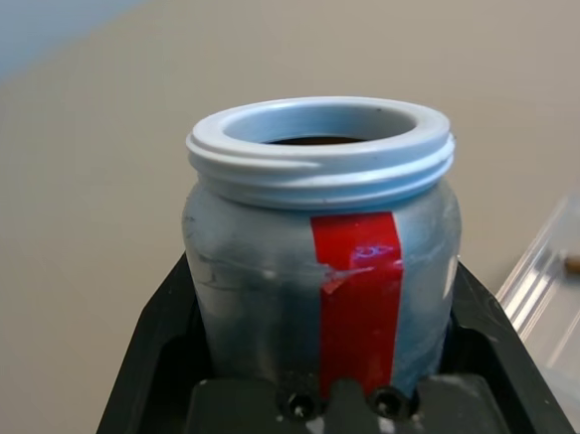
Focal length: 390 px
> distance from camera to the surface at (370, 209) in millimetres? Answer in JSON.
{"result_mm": 66}
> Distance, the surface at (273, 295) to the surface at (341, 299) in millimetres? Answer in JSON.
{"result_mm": 11}
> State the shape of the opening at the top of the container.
round
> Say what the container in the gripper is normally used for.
holding and storing contents
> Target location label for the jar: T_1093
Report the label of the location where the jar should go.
The jar should go to T_1093.
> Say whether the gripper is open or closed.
The gripper is closed around the container.
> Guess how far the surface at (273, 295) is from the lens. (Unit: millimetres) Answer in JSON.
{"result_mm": 65}
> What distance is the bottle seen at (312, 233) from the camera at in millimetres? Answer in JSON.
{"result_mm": 64}
